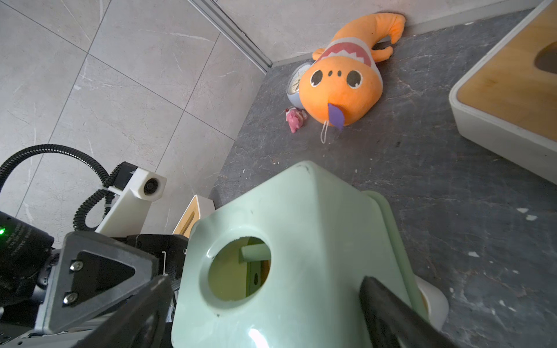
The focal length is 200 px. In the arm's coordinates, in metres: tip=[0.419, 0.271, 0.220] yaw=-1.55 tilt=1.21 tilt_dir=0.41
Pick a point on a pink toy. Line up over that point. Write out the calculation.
Pink toy: pixel (296, 115)
Spot straight below the gripper: (281, 287)
Gap right in the image ≈ -0.086 m (as if seen from straight overhead; perspective puts the point's pixel right of the landing spot)
Gap up in the image ≈ 0.324 m
Image right, in the arm's axes = (cos(yaw), sin(yaw)) = (cos(-1.55), sin(-1.55)) = (0.021, -1.000)
Image up, in the arm's axes = (-sin(yaw), cos(yaw)) = (1.000, 0.021)
Move = gap right × image right + gap up × image up = -0.086 × (0.021, -1.000) + 0.324 × (1.000, 0.021) = (0.322, 0.093) m
Target = tip + move = (0.419, 0.271) + (0.322, 0.093) = (0.741, 0.364) m
Distance to move = √(0.322² + 0.093²) = 0.335 m
Lined up to begin with (within 0.02 m)? 0.335 ≥ 0.02, so no
